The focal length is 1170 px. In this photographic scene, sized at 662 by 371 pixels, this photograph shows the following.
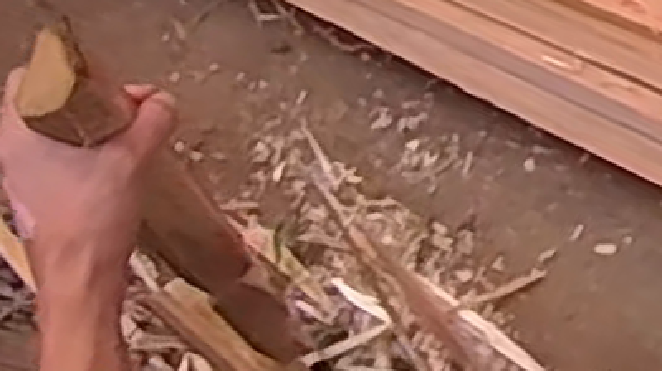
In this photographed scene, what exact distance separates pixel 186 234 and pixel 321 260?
1.132ft

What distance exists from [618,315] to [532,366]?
0.08m

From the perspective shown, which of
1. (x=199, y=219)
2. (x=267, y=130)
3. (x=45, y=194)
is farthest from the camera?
(x=267, y=130)

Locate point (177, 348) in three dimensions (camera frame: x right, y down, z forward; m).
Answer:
(-0.138, 0.147, 1.046)

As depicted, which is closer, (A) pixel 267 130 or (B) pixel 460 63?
(B) pixel 460 63

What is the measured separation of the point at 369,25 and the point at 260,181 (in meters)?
0.20

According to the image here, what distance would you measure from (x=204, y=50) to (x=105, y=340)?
603 millimetres

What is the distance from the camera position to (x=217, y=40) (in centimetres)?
111.6

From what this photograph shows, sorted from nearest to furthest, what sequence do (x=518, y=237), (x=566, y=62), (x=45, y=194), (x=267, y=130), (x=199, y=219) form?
(x=45, y=194) < (x=199, y=219) < (x=566, y=62) < (x=518, y=237) < (x=267, y=130)

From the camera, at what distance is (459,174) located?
3.368ft

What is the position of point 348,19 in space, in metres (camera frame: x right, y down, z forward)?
(0.015, -0.143, 1.001)

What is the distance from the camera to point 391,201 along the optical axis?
1.04m

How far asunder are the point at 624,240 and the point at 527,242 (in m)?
0.08

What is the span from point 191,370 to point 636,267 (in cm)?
39.0

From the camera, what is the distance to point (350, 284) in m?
1.04

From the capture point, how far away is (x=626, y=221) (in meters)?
0.97

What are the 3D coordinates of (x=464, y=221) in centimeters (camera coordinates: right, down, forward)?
(11.5, 3.1, 101.7)

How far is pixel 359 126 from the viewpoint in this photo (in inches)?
41.94

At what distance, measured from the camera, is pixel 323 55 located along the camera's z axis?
3.529ft

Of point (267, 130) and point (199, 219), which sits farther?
point (267, 130)

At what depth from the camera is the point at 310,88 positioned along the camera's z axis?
1.08 meters

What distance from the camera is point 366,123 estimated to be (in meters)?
1.06

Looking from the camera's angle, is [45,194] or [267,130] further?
[267,130]
